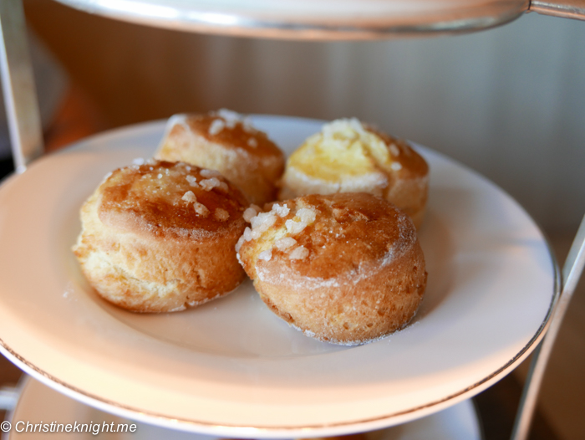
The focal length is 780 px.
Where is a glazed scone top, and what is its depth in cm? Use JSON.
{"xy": [327, 237], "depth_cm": 22.8}
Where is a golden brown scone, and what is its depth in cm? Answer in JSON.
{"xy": [336, 264], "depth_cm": 22.1}
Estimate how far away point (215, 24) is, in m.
0.169
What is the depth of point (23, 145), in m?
0.295
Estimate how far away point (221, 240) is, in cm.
24.1
